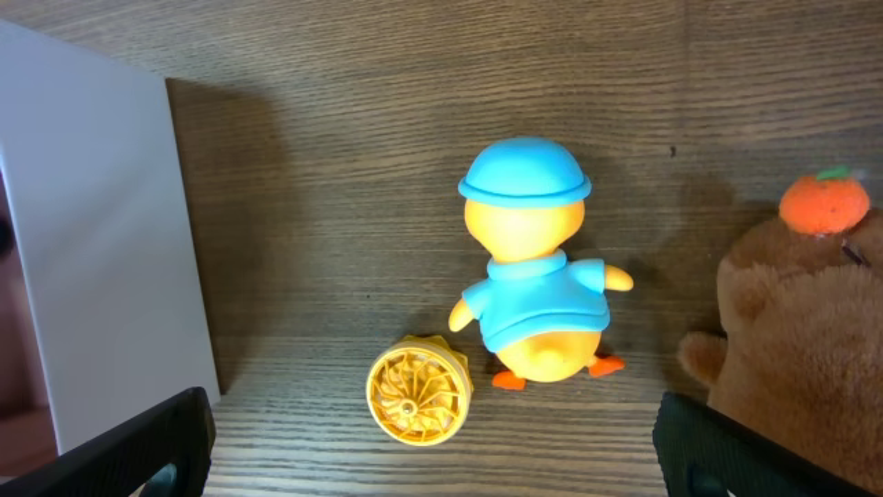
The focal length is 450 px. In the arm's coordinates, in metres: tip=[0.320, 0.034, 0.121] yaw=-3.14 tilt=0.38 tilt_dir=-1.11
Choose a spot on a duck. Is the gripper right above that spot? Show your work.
Duck: pixel (538, 308)
Going straight down, the gripper lands at: (479, 308)
Offset right in the image ≈ 0.025 m
Offset up in the image ≈ 0.004 m
Image right, in the arm's axes = (cos(yaw), sin(yaw)) = (cos(-3.14), sin(-3.14)) = (-1.000, -0.002)
Image up, in the arm's axes = (-sin(yaw), cos(yaw)) = (0.002, -1.000)
Move = offset right × image right + offset up × image up = 0.025 × (-1.000, -0.002) + 0.004 × (0.002, -1.000) = (-0.025, -0.004) m
New position = tip + move = (0.320, 0.034) + (-0.025, -0.004) = (0.295, 0.030) m
Length of the move = √((-0.025)² + (-0.004)²) = 0.025 m
Lined up (within 0.02 m)? 0.025 ≥ 0.02, so no
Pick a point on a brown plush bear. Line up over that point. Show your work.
Brown plush bear: pixel (789, 373)
Going straight down, the gripper lands at: (479, 308)
Offset right in the image ≈ 0.106 m
Offset up in the image ≈ -0.010 m
Image right, in the arm's axes = (cos(yaw), sin(yaw)) = (cos(-3.14), sin(-3.14)) = (-1.000, -0.002)
Image up, in the arm's axes = (-sin(yaw), cos(yaw)) = (0.002, -1.000)
Move = offset right × image right + offset up × image up = 0.106 × (-1.000, -0.002) + (-0.010) × (0.002, -1.000) = (-0.106, 0.010) m
New position = tip + move = (0.320, 0.034) + (-0.106, 0.010) = (0.214, 0.044) m
Length of the move = √((-0.106)² + 0.010²) = 0.106 m
Lined up before moving (within 0.02 m)? 0.106 ≥ 0.02, so no
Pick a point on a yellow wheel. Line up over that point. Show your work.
Yellow wheel: pixel (418, 378)
Going straight down, the gripper lands at: (479, 308)
Offset right in the image ≈ -0.029 m
Offset up in the image ≈ -0.037 m
Image right, in the arm's axes = (cos(yaw), sin(yaw)) = (cos(-3.14), sin(-3.14)) = (-1.000, -0.002)
Image up, in the arm's axes = (-sin(yaw), cos(yaw)) = (0.002, -1.000)
Move = offset right × image right + offset up × image up = -0.029 × (-1.000, -0.002) + (-0.037) × (0.002, -1.000) = (0.029, 0.037) m
New position = tip + move = (0.320, 0.034) + (0.029, 0.037) = (0.349, 0.071) m
Length of the move = √(0.029² + 0.037²) = 0.047 m
Lined up before moving (within 0.02 m)? 0.047 ≥ 0.02, so no
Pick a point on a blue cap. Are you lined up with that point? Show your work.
Blue cap: pixel (526, 173)
Going straight down, the gripper lands at: (479, 308)
Offset right in the image ≈ 0.019 m
Offset up in the image ≈ 0.057 m
Image right, in the arm's axes = (cos(yaw), sin(yaw)) = (cos(-3.14), sin(-3.14)) = (-1.000, -0.002)
Image up, in the arm's axes = (-sin(yaw), cos(yaw)) = (0.002, -1.000)
Move = offset right × image right + offset up × image up = 0.019 × (-1.000, -0.002) + 0.057 × (0.002, -1.000) = (-0.019, -0.057) m
New position = tip + move = (0.320, 0.034) + (-0.019, -0.057) = (0.301, -0.023) m
Length of the move = √((-0.019)² + (-0.057)²) = 0.060 m
Lined up (within 0.02 m)? 0.060 ≥ 0.02, so no
